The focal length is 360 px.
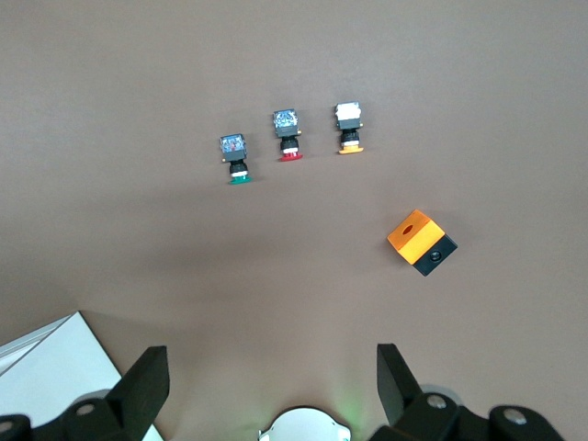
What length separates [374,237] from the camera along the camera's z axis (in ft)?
2.056

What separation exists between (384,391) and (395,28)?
55.0cm

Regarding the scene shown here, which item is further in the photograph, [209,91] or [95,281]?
[95,281]

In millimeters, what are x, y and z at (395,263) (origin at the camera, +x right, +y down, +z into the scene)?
(179, 74, 640)

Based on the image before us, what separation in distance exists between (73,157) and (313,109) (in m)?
0.408

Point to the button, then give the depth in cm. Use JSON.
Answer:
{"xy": [236, 159], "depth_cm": 56.2}

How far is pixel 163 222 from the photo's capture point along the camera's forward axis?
0.621m

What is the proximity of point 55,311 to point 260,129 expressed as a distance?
20.45 inches

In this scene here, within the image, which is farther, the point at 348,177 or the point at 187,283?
the point at 187,283

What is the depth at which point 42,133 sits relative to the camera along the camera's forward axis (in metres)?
0.581

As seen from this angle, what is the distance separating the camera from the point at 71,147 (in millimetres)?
587

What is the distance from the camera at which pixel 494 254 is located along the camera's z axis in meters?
0.634

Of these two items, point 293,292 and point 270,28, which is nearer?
point 270,28

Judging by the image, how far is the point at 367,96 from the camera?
56.2 centimetres

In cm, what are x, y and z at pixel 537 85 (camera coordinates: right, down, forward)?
(38.2, -21.5, 55.6)

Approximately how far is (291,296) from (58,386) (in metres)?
0.401

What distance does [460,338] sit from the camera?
68.1 centimetres

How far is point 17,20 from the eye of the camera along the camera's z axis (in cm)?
53.6
